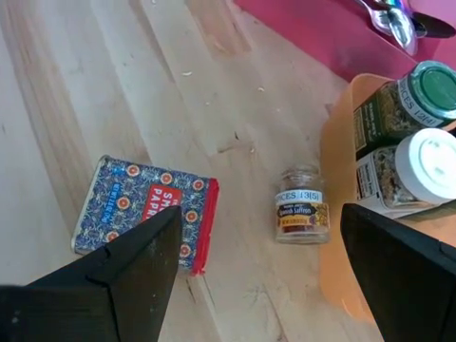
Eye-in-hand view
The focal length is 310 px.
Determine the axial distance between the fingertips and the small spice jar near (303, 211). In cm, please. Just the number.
10.8
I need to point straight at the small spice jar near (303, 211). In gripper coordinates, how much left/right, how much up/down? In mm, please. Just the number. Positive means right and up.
34, -52
